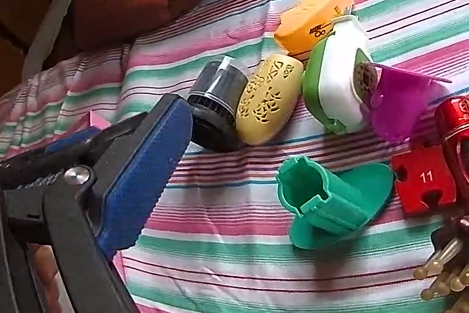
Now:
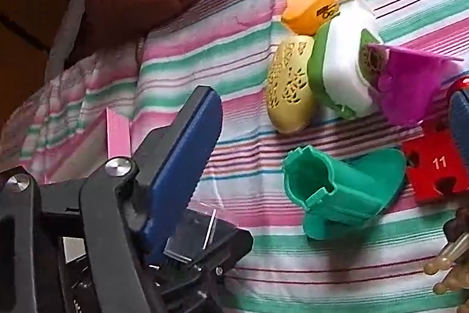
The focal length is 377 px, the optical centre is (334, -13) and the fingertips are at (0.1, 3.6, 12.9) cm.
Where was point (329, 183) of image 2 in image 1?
[323, 192]
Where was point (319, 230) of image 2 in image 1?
[305, 239]
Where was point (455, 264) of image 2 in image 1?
[444, 269]
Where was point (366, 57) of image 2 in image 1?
[359, 75]
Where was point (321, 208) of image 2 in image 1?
[313, 216]
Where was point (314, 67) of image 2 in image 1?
[309, 81]
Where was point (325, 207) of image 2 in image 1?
[317, 214]
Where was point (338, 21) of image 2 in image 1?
[333, 39]
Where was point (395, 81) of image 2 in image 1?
[386, 99]
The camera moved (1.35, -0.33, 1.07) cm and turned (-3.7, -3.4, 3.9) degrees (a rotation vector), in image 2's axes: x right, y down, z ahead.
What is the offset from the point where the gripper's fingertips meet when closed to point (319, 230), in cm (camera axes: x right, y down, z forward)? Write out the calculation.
Match in image 1: (305, 239)
Lens distortion: noticeable, but triangulation still works here
Without the rotation = (305, 239) rotated by (3.7, 3.4, -3.9) degrees = (344, 205)
Parallax in x = 344 - 319 = 25 px
Pixels from centre = 344 - 334 = 10 px
Depth = (focal length · move right - pixels from centre · move ahead) / parallax = (377 · 1.35 - 10 · 1.07) / 25 = (508.95 - 10.7) / 25 = 498.25 / 25 = 19.9 cm
Right of the camera ≈ -1.0 cm
Down from the camera ≈ 15.1 cm
Offset = (right, down, depth) - fingertips = (-1.0, 15.1, 19.9) - (0.1, 3.6, 12.9) = (-1.1, 11.5, 7.0) cm
Would the fingertips close on that exact spot? no
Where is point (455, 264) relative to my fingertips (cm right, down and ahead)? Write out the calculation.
Match in image 1: (444, 269)
Lens distortion: too large to triangulate
Depth ≈ 12.0 cm
Right of the camera ≈ 5.1 cm
Down from the camera ≈ 11.5 cm
Offset = (right, down, depth) - fingertips = (5.1, 11.5, 12.0) - (0.1, 3.6, 12.9) = (5.0, 7.9, -0.9) cm
Would the fingertips close on that exact spot? no
